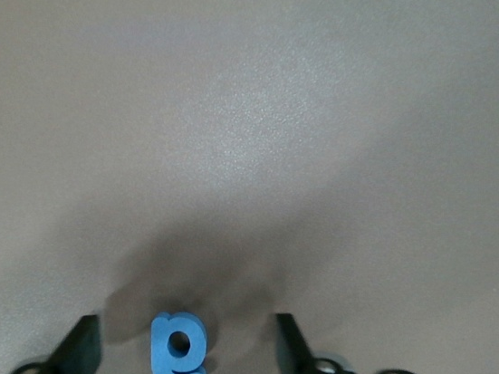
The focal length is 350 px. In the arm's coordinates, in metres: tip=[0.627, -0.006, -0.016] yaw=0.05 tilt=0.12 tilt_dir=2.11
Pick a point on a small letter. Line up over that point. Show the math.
Small letter: pixel (179, 351)
Going straight down, the gripper lands at: (188, 324)
Gap right in the picture ≈ -0.002 m
Gap up in the picture ≈ -0.010 m
Picture right, in the arm's axes = (cos(yaw), sin(yaw)) = (cos(0.05), sin(0.05)) = (0.999, 0.050)
Picture up, in the arm's axes = (-sin(yaw), cos(yaw)) = (-0.050, 0.999)
Move = gap right × picture right + gap up × picture up = -0.002 × (0.999, 0.050) + (-0.010) × (-0.050, 0.999) = (-0.001, -0.010) m
Goal = tip + move = (0.627, -0.006) + (-0.001, -0.010) = (0.626, -0.016) m
Length of the move = √((-0.001)² + (-0.010)²) = 0.010 m
Lined up already (within 0.02 m)? 0.010 < 0.02, so yes
